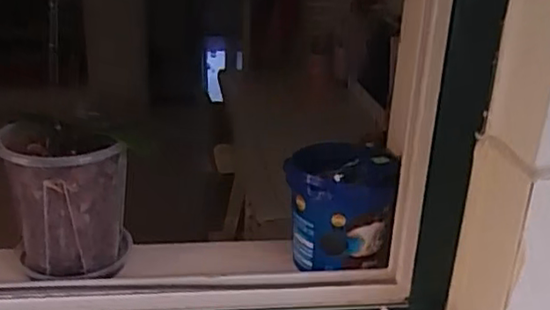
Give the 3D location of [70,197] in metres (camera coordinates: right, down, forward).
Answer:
(-0.227, 0.047, 0.678)

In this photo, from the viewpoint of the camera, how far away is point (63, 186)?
663 mm

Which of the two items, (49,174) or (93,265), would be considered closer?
(49,174)

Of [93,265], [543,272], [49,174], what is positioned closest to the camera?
[543,272]

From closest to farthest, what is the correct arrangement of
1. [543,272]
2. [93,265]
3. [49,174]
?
[543,272] < [49,174] < [93,265]

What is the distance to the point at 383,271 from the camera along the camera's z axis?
0.751m

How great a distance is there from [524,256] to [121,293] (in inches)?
16.04

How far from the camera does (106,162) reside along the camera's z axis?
68.1 cm

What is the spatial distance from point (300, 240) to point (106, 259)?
234mm

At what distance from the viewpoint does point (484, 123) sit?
626 mm

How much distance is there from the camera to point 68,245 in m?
0.710

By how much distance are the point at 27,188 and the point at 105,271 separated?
135mm

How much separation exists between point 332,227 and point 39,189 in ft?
1.089

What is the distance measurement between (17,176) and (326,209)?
0.349 m

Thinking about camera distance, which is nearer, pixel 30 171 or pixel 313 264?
pixel 30 171

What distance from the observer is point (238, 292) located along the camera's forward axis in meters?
0.707

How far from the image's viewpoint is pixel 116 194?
0.727m

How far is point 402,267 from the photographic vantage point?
740mm

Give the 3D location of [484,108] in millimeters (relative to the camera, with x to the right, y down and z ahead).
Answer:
(195, -43, 623)

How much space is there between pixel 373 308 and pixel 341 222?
0.332ft

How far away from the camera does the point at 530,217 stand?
571mm

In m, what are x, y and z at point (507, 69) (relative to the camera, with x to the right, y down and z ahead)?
(0.210, -0.078, 0.608)

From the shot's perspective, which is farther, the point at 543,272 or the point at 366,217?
the point at 366,217
